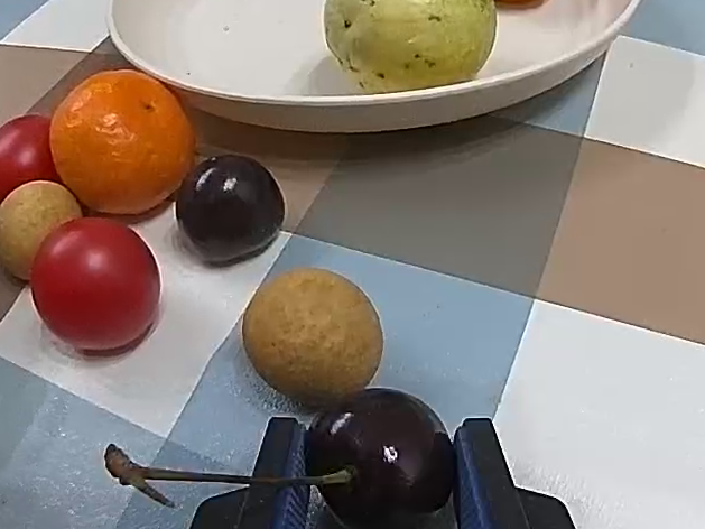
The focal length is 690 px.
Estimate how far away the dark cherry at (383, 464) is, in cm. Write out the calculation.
Actual span ≈ 3.0 cm
Endpoints: (345, 400), (419, 523)
Span in pixels = sqrt((419 - 345)^2 + (523 - 400)^2) = 144 px
Distance from the camera = focal length * actual span / span in pixels = 690 * 3.0 / 144 = 14.4 cm
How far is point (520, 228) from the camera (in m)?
0.231
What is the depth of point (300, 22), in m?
0.319
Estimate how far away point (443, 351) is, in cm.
20.3
